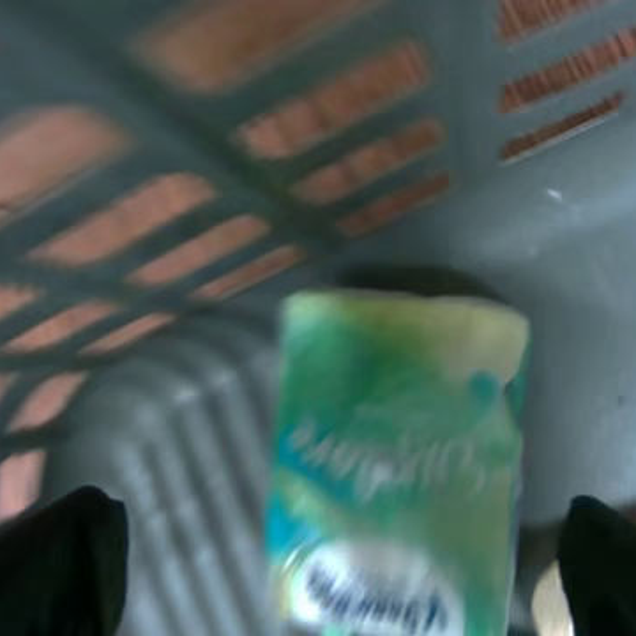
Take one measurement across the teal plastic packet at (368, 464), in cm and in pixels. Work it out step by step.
Real size ~ 5.2 cm
Endpoints: (274, 458), (517, 475)
Size in pixels = sqrt((517 - 274)**2 + (475 - 458)**2) = 244 px
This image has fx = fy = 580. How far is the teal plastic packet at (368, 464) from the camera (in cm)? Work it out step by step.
Depth = focal length * real size / size in pixels = 580 * 5.2 / 244 = 12.4 cm
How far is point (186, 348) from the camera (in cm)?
15.9
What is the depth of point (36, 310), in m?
0.106
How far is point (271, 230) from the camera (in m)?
0.112
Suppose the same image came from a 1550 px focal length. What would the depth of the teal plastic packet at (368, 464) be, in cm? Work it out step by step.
Depth = focal length * real size / size in pixels = 1550 * 5.2 / 244 = 33.0 cm
